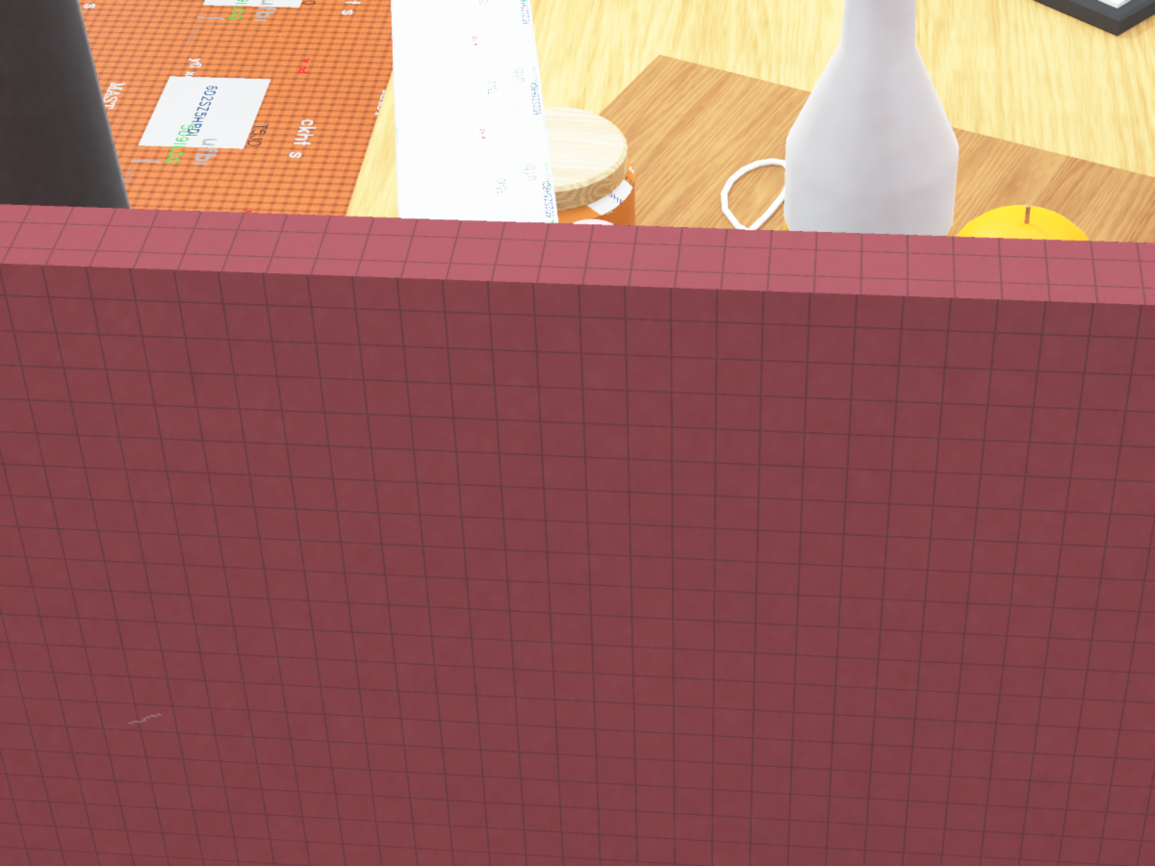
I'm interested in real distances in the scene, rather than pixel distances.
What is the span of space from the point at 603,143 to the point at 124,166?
147.3 centimetres

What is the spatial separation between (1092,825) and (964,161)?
895 millimetres

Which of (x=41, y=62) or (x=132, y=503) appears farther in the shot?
(x=41, y=62)

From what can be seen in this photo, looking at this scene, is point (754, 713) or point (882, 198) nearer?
point (754, 713)

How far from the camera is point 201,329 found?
456 mm

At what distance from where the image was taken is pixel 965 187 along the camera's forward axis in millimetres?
1350

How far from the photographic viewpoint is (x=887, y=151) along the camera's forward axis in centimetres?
100.9

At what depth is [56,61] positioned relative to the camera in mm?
747

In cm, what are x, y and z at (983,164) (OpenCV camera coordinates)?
(23.5, -15.6, 136.9)

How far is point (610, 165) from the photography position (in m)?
1.192

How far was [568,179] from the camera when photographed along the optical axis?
118.3 centimetres

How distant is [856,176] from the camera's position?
1013 millimetres

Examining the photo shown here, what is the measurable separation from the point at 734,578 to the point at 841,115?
22.00 inches

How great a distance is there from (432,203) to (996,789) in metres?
0.387

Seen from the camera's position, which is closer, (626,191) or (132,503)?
(132,503)

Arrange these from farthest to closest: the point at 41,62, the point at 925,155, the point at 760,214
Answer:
1. the point at 760,214
2. the point at 925,155
3. the point at 41,62

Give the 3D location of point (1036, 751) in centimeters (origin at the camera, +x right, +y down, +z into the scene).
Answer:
(9.8, 6.8, 50.5)

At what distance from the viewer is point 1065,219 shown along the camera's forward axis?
1.199 metres

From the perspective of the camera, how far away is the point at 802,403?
1.483 feet

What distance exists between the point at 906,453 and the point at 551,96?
3.317ft

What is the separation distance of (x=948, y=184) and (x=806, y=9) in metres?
0.514

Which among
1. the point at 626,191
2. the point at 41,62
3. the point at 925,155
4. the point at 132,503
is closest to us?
the point at 132,503

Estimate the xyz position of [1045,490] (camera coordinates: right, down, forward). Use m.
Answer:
(0.091, 0.011, 0.459)
